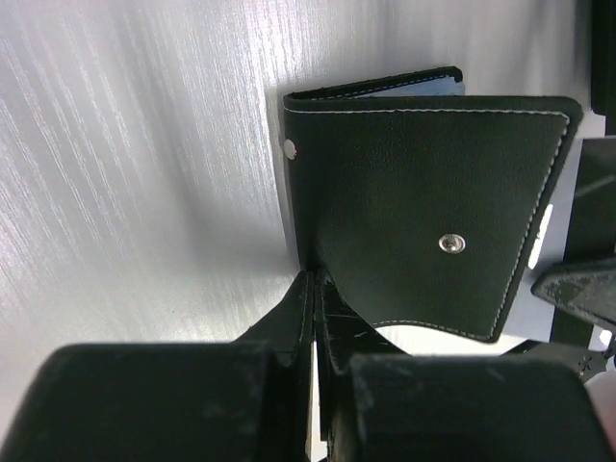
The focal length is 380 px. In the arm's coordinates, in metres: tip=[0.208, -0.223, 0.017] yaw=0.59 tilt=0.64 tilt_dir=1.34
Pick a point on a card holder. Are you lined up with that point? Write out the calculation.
Card holder: pixel (402, 182)
Spot straight below the gripper: (307, 272)
Gap right in the image ≈ 0.014 m
Gap up in the image ≈ 0.046 m
Image right, in the arm's axes = (cos(yaw), sin(yaw)) = (cos(0.59), sin(0.59)) = (0.831, 0.556)
Image up, in the arm's axes = (-sin(yaw), cos(yaw)) = (-0.556, 0.831)
Move = gap right × image right + gap up × image up = 0.014 × (0.831, 0.556) + 0.046 × (-0.556, 0.831) = (-0.014, 0.046) m
Goal = tip + move = (0.208, -0.223) + (-0.014, 0.046) = (0.194, -0.177) m
Length of the move = √((-0.014)² + 0.046²) = 0.048 m
Lined up (within 0.02 m)? 0.048 ≥ 0.02, so no
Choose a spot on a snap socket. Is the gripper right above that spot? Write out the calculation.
Snap socket: pixel (452, 244)
Spot straight below the gripper: (307, 272)
Gap right in the image ≈ 0.028 m
Gap up in the image ≈ 0.027 m
Image right, in the arm's axes = (cos(yaw), sin(yaw)) = (cos(0.59), sin(0.59)) = (0.831, 0.556)
Image up, in the arm's axes = (-sin(yaw), cos(yaw)) = (-0.556, 0.831)
Move = gap right × image right + gap up × image up = 0.028 × (0.831, 0.556) + 0.027 × (-0.556, 0.831) = (0.008, 0.038) m
Goal = tip + move = (0.208, -0.223) + (0.008, 0.038) = (0.216, -0.185) m
Length of the move = √(0.008² + 0.038²) = 0.039 m
Lined up (within 0.02 m)? 0.039 ≥ 0.02, so no
